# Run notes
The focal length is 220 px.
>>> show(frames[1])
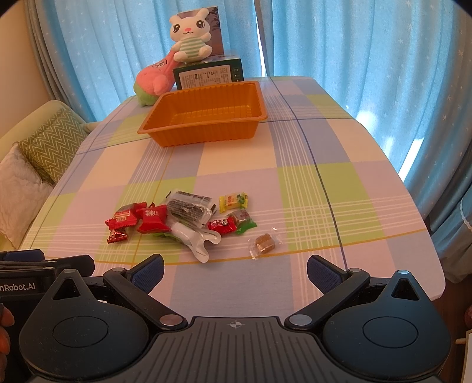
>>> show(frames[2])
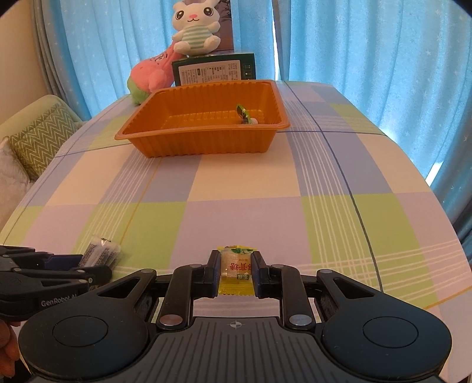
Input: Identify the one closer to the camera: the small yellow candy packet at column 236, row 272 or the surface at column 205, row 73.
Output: I'd say the small yellow candy packet at column 236, row 272.
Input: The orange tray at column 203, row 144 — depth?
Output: Looks like 0.331 metres.
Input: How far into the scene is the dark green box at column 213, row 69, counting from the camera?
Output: Approximately 0.460 metres.
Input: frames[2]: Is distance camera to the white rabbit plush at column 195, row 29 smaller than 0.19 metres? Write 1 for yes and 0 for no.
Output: 0
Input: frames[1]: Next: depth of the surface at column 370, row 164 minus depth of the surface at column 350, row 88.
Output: About -0.382 metres.
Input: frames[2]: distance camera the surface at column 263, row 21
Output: About 0.543 metres.
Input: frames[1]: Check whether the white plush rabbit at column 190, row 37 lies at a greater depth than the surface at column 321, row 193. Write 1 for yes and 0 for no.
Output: 1
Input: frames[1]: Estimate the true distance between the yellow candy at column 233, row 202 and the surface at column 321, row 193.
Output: Just about 0.141 metres.
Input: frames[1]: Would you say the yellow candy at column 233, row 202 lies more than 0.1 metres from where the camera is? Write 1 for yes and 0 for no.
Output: 1
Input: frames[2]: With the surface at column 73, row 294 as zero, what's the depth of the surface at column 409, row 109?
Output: Approximately 0.485 metres.
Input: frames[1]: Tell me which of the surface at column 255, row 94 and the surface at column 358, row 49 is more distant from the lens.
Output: the surface at column 358, row 49
